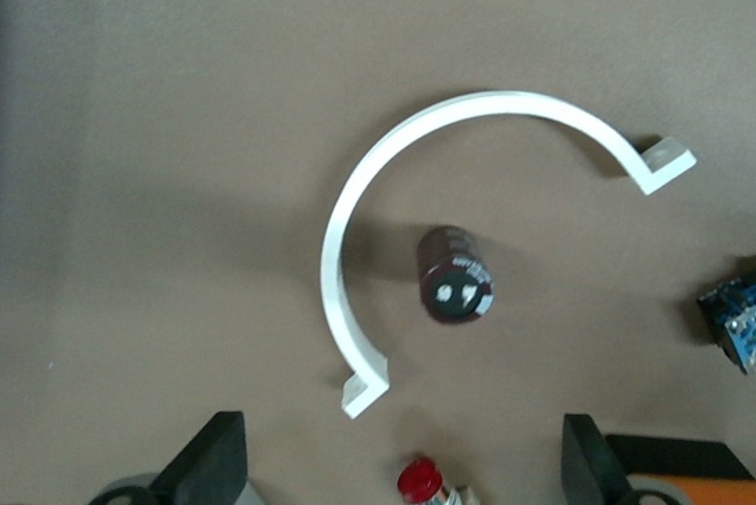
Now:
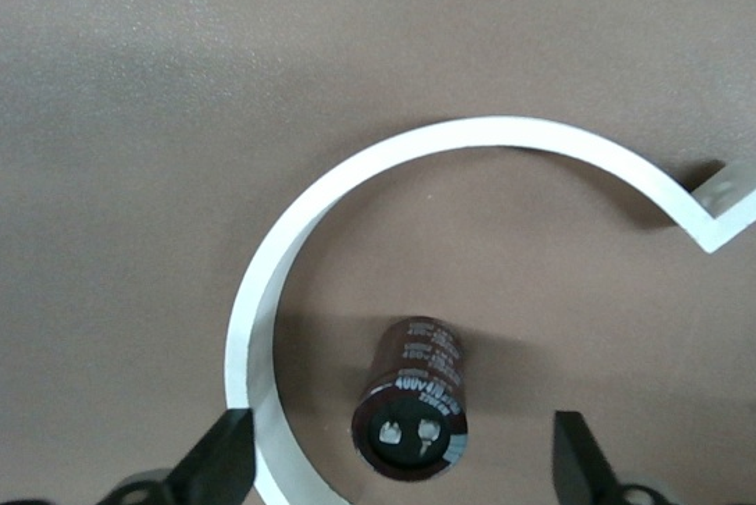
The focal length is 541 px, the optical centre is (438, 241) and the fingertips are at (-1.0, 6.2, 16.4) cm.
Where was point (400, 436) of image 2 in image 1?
[450, 295]
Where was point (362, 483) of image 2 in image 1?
[395, 341]
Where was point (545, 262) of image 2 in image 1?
[539, 194]
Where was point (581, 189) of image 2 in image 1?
[568, 147]
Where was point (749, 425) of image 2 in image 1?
[655, 312]
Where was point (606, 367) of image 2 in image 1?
[571, 269]
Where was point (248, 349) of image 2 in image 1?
[340, 239]
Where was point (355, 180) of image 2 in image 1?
[424, 130]
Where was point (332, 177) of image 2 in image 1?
[407, 125]
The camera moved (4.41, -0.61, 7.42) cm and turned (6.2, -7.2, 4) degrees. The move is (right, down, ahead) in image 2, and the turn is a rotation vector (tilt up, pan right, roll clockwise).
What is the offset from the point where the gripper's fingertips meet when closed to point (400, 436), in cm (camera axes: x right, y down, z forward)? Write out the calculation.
Match in image 1: (450, 295)
Lens distortion: small
With the camera's turn undone = (450, 295) rotated by (-6.2, 7.2, -4) degrees = (525, 353)
Parallax in x = 525 − 400 = 125 px
Pixels from centre = 525 − 438 = 87 px
Depth = (focal length × move right − pixels from centre × move ahead) ÷ parallax = (541 × 4.41 − 87 × 7.42) ÷ 125 = (2385.81 − 645.54) ÷ 125 = 1740.27 ÷ 125 = 13.9 cm
Right of the camera = (x − centre x) × depth ÷ focal length = (400 − 438) × 13.9 ÷ 541 = -1.0 cm
Down from the camera = (y − centre y) × depth ÷ focal length = (436 − 241) × 13.9 ÷ 541 = 5.0 cm
From the fingertips = (right, down, depth) − fingertips = (-1.0, 5.0, 13.9) − (-1.0, 6.2, 16.4) = (0.0, -1.2, -2.5) cm
Is that point where the fingertips would close? maybe
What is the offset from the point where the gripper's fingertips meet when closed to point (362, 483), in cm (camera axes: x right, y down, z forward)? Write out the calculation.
Match in image 1: (395, 341)
Lens distortion: small
With the camera's turn undone = (395, 341) rotated by (-6.2, 7.2, -4) degrees = (472, 403)
Parallax in x = 472 − 362 = 110 px
Pixels from centre = 472 − 438 = 34 px
Depth = (focal length × move right − pixels from centre × move ahead) ÷ parallax = (541 × 4.41 − 34 × 7.42) ÷ 110 = (2385.81 − 252.28) ÷ 110 = 2133.53 ÷ 110 = 19.4 cm
Right of the camera = (x − centre x) × depth ÷ focal length = (362 − 438) × 19.4 ÷ 541 = -2.7 cm
Down from the camera = (y − centre y) × depth ÷ focal length = (483 − 241) × 19.4 ÷ 541 = 8.7 cm
From the fingertips = (right, down, depth) − fingertips = (-2.7, 8.7, 19.4) − (-1.0, 6.2, 16.4) = (-1.7, 2.5, 3.0) cm
Is that point where the fingertips would close? no
